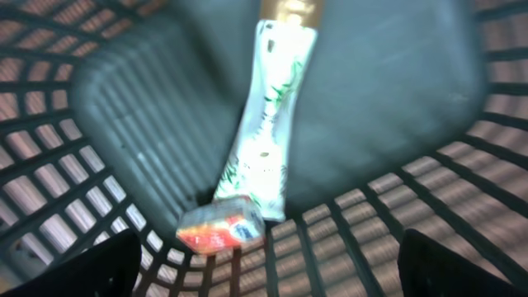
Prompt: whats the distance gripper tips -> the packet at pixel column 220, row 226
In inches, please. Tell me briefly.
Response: 6.5 inches, roughly.

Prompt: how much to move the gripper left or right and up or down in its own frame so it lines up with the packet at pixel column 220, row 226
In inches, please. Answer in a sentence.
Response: It's 1.6 inches to the left and 4.0 inches down in the gripper's frame.

